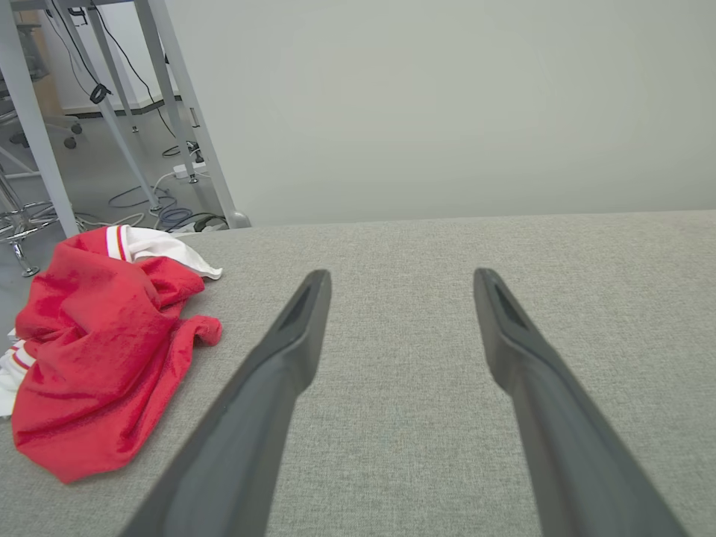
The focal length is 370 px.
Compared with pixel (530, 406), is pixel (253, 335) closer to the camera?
No
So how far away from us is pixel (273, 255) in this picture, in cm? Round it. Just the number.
42
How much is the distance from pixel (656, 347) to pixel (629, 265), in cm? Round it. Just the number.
11
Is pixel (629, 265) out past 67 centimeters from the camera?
No
